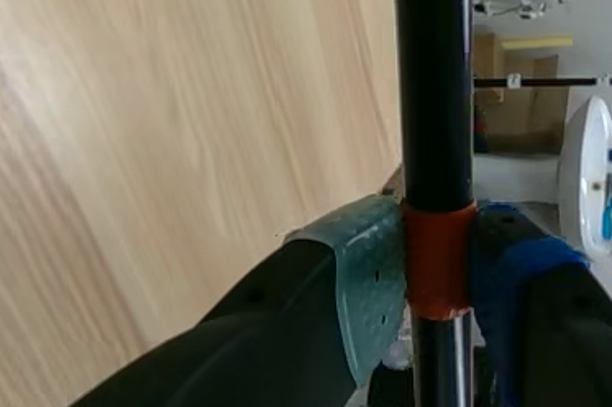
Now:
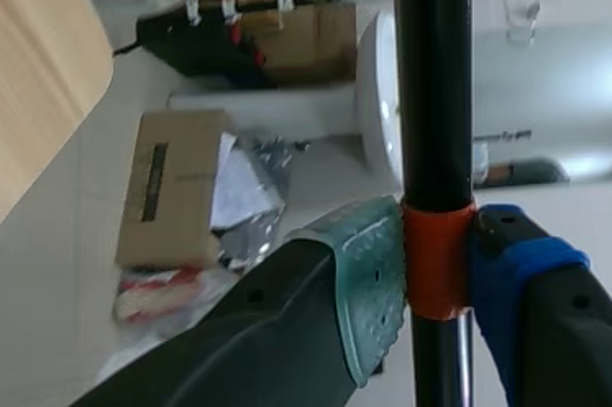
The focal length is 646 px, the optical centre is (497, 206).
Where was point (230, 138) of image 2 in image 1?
hidden
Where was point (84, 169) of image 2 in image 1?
hidden
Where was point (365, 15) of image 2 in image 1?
[577, 99]
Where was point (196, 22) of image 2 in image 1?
hidden
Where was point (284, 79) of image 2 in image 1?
[497, 147]
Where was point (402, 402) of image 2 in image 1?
out of view
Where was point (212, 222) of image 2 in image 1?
hidden
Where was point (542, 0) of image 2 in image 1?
out of view
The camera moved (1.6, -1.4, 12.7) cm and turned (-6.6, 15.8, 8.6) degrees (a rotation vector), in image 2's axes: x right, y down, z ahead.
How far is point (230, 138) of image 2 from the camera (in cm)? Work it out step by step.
In image 1: hidden, so can't triangulate
Depth by eye: about 194.9 cm
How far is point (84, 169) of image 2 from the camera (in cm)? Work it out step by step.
In image 1: hidden, so can't triangulate
Depth by eye: about 169.6 cm
